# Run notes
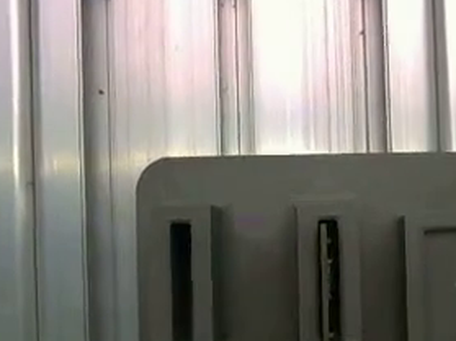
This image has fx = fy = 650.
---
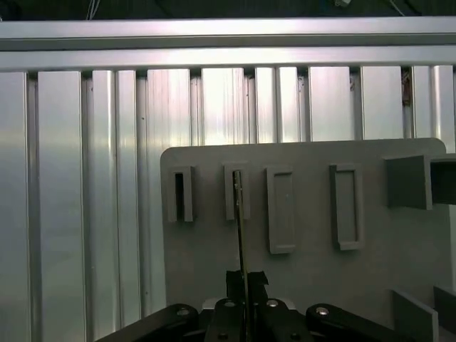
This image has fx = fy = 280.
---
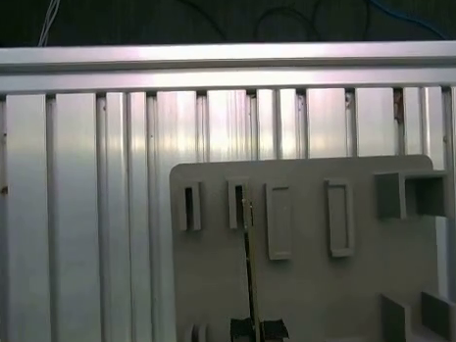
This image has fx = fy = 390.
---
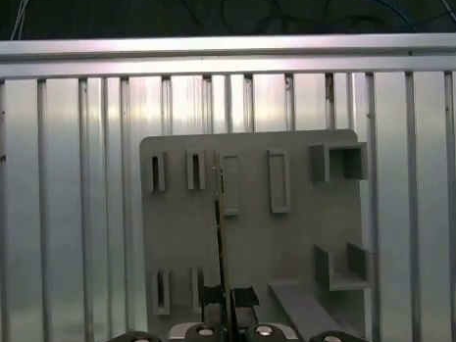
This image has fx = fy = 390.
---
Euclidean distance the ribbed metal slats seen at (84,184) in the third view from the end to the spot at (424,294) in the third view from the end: 10.1 inches
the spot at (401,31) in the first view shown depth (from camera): 7.5 inches
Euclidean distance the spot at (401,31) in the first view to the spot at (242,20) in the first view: 1.9 inches
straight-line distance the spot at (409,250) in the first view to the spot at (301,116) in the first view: 2.0 inches
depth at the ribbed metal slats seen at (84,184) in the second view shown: 8.1 inches
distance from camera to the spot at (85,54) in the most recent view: 14.2 inches
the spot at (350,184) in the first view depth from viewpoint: 7.0 inches
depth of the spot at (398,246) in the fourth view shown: 15.4 inches
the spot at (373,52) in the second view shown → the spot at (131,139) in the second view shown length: 7.6 inches
